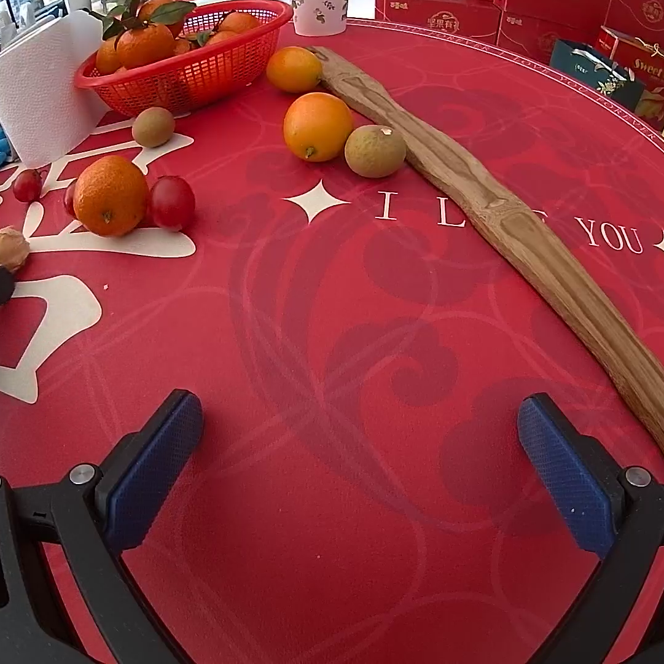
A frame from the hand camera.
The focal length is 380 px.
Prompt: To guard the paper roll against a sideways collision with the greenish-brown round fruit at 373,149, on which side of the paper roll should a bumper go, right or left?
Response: right

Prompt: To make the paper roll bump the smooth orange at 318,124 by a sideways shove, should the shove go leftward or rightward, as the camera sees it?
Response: rightward

